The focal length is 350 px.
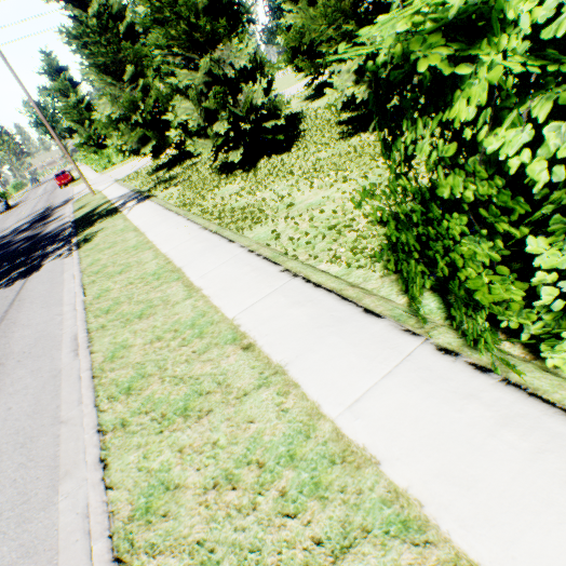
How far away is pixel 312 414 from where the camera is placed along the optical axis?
2993 mm

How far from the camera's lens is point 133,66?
17.0 metres

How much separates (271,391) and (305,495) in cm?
106

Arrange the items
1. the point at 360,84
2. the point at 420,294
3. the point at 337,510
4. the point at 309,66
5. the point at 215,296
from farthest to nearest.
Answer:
the point at 309,66 > the point at 360,84 > the point at 215,296 > the point at 420,294 > the point at 337,510

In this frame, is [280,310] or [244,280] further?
[244,280]

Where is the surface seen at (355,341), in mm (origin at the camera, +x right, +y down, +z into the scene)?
(743, 610, 3541)

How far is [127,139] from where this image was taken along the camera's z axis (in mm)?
17666

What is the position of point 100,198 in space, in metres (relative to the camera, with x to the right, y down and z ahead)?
(-10.50, -4.84, 19.82)

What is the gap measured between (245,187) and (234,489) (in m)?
9.06

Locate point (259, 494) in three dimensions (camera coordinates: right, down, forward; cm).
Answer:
(-18, 160, 257)

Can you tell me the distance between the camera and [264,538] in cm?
231

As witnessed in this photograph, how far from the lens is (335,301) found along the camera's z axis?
4.21 m

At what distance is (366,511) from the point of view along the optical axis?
2.24m

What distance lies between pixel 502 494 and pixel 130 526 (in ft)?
8.90

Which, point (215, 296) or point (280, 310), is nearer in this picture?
point (280, 310)

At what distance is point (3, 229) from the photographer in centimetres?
2588

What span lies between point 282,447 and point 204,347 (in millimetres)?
1905

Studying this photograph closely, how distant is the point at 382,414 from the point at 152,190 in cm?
1579

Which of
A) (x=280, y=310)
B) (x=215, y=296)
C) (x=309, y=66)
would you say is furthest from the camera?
(x=309, y=66)

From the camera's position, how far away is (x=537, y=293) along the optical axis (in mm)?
2478

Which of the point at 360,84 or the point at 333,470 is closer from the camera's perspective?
the point at 333,470

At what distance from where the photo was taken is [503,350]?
2.98 meters

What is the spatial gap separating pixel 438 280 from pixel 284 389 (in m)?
1.92
